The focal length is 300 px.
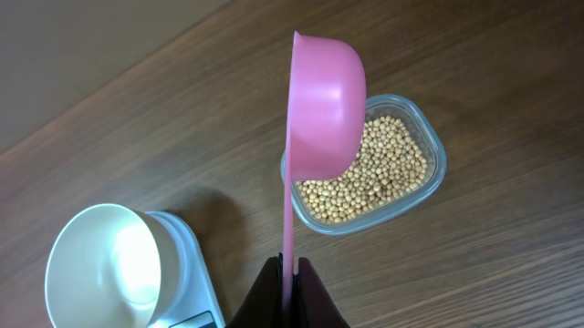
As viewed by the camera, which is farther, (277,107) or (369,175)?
(277,107)

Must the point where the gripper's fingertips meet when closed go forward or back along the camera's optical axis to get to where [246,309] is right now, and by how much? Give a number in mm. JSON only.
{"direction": "back", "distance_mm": 33}

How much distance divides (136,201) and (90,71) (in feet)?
0.777

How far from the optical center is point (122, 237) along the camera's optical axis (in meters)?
0.403

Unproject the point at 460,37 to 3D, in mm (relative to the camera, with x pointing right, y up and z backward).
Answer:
(215, 158, -367)

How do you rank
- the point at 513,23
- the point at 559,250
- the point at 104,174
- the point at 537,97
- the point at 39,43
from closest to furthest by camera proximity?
1. the point at 559,250
2. the point at 537,97
3. the point at 513,23
4. the point at 39,43
5. the point at 104,174

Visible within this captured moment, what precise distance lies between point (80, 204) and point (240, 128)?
31.4cm

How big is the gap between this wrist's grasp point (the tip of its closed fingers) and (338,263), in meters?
0.287

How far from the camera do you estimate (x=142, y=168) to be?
474 millimetres

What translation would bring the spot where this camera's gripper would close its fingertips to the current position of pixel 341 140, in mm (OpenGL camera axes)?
(22, 44, -30)

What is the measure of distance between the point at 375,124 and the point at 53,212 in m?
0.557

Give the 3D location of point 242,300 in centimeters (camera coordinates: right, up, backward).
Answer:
(-6.1, -18.0, -38.8)

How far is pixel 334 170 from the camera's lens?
0.133 metres

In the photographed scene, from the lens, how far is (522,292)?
0.304 metres

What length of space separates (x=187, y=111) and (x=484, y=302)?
1.517 ft

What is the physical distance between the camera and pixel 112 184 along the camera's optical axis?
486 millimetres

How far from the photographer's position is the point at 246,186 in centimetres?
41.5

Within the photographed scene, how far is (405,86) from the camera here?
1.235 feet

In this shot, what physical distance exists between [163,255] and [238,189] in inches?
5.14

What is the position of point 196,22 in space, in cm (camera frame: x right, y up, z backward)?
(-15.4, 23.7, -49.2)

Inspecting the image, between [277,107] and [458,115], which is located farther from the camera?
[277,107]

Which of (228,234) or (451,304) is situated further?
(228,234)

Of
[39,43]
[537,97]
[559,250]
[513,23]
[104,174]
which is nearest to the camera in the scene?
[559,250]

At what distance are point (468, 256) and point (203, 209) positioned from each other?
34.1 centimetres

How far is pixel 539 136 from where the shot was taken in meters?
0.324

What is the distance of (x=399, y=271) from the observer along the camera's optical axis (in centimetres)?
34.0

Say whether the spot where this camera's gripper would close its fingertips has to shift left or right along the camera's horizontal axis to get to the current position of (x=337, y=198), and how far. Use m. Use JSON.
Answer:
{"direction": "right", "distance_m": 0.052}
